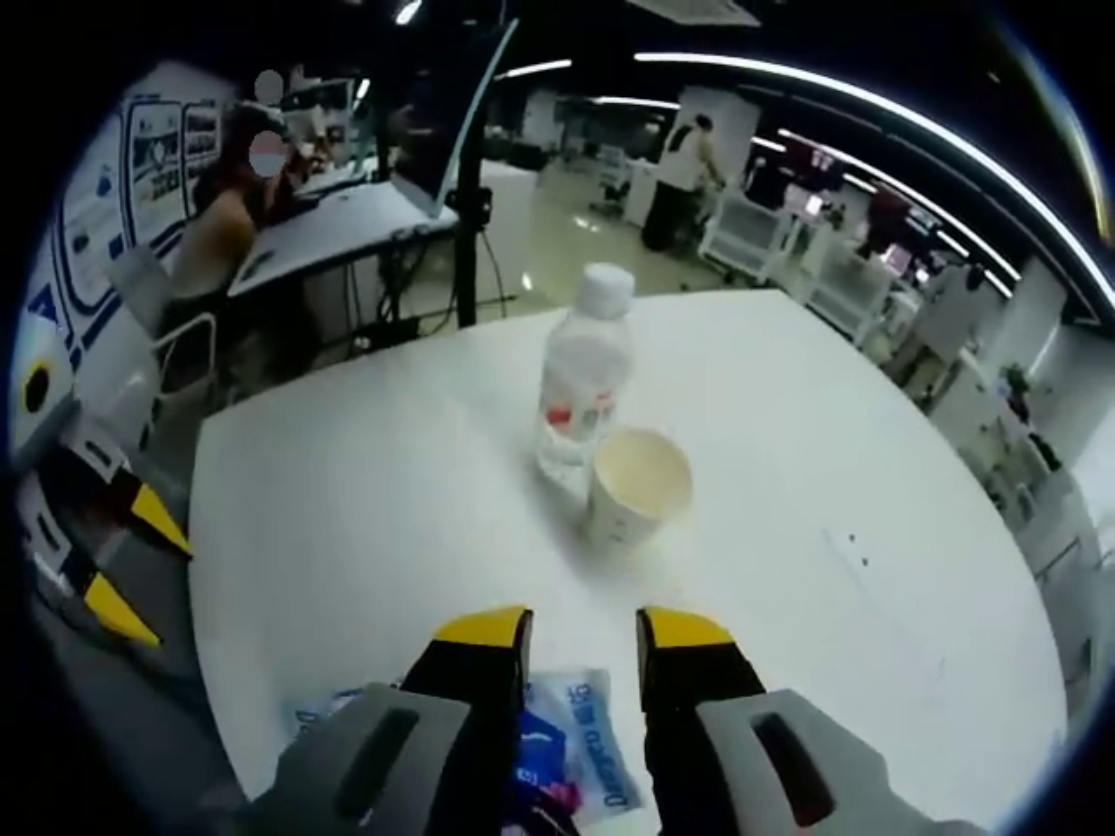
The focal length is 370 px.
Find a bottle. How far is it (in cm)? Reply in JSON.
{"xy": [586, 366], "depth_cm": 22.4}
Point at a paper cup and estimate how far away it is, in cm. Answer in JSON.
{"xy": [640, 488], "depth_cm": 22.7}
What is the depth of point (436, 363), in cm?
39.6
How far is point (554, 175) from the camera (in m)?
3.591
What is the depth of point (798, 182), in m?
2.197
